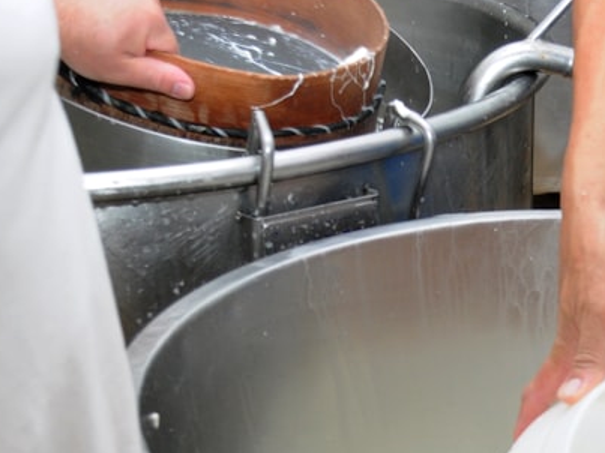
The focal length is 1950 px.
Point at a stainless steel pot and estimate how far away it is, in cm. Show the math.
Position in the image: (328, 179)
Opposite edges: (107, 242), (535, 75)
Span in the image = √((535 - 107)² + (242 - 75)²) = 459 px
Actual span ≈ 41.2 cm
Depth = focal length · actual span / span in the image = 1950 · 41.2 / 459 = 175.0 cm
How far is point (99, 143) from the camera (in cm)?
187.2
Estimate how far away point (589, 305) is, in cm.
155.3
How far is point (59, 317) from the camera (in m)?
1.25
